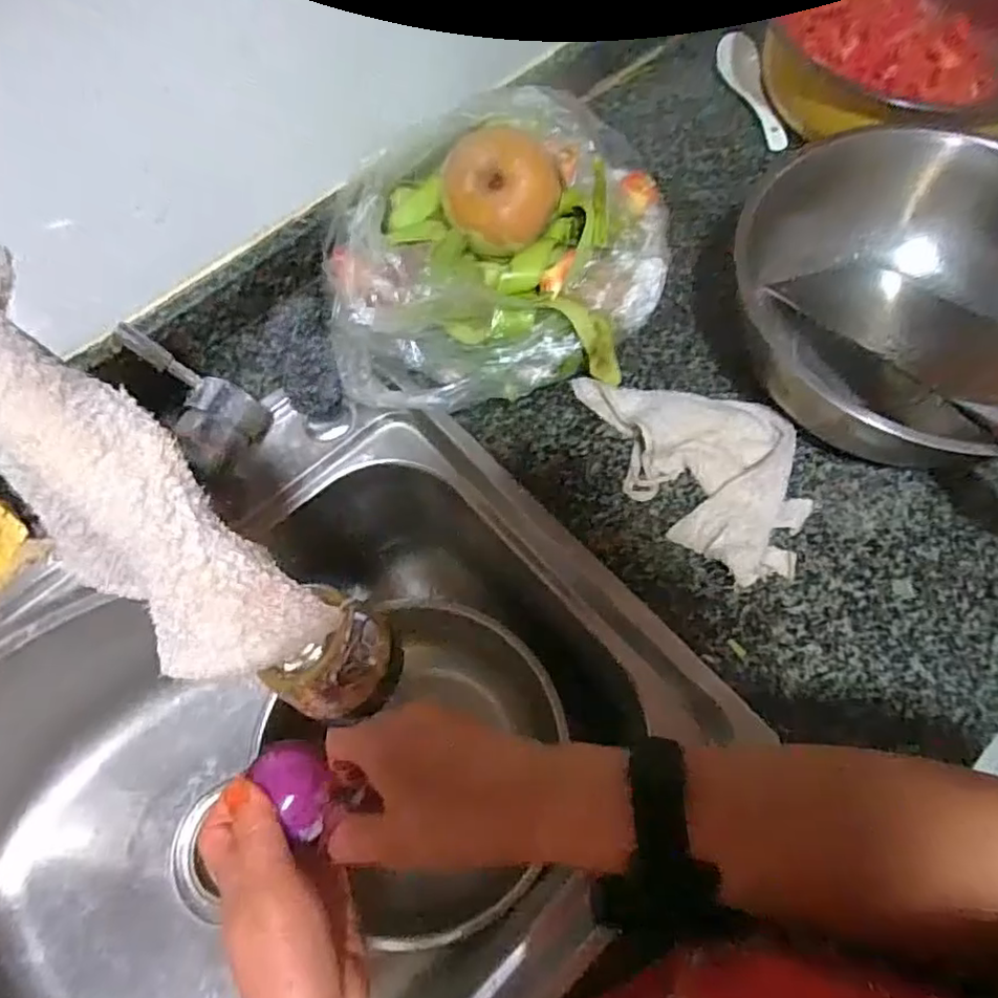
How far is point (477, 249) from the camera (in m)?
0.406
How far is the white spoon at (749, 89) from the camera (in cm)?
58.3
